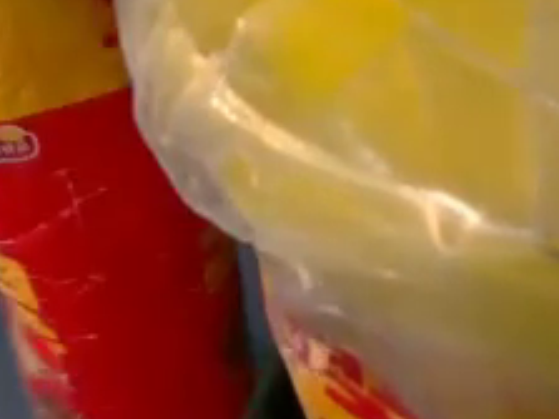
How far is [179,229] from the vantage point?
0.18m

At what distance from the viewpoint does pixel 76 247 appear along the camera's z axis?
0.563 feet

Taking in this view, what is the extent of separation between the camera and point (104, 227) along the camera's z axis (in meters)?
0.17

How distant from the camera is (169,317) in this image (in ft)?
0.64

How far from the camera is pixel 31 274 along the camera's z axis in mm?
177

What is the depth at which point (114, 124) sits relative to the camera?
0.506 ft

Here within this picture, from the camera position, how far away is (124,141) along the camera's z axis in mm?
158

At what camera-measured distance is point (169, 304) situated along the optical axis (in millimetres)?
192

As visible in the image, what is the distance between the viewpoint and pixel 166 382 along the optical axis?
21.0cm
